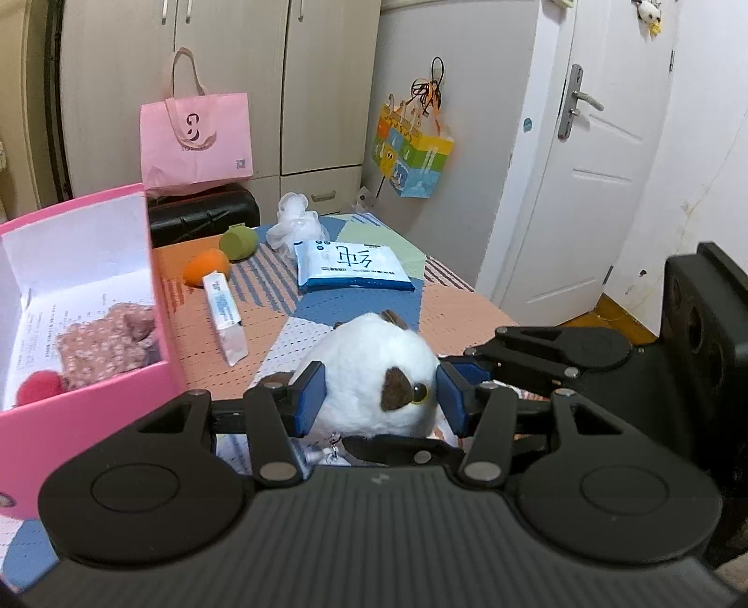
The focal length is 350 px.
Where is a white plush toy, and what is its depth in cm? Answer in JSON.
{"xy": [380, 368], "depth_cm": 14.4}
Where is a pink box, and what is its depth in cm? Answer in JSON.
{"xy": [97, 271], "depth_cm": 30.9}
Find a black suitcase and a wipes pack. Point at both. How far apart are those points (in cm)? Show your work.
Black suitcase: pixel (211, 212), depth ≈ 81.7 cm
Wipes pack: pixel (326, 262), depth ≈ 36.7 cm
Gap across the image ≈ 41.2 cm
Depth gap = 81.7 - 36.7 = 45.0 cm
Total distance = sqrt(gap across the image^2 + depth gap^2) = sqrt(41.2^2 + 45.0^2) = 61.0 cm
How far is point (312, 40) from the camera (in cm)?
89.2
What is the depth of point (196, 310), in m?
0.32
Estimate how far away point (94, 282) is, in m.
0.31
